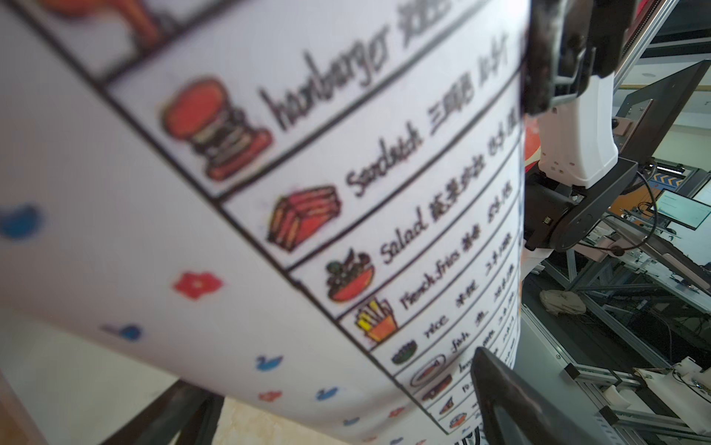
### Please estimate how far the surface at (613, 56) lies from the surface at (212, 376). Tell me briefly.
Around 185 millimetres.

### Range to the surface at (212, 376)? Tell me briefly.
It's roughly 65 millimetres from the lens.

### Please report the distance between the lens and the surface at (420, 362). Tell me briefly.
Estimated at 85 millimetres.

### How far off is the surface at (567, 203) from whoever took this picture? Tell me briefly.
The camera is 309 millimetres from the surface at (567, 203).

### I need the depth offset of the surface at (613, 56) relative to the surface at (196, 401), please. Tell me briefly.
It's 29 millimetres farther away.

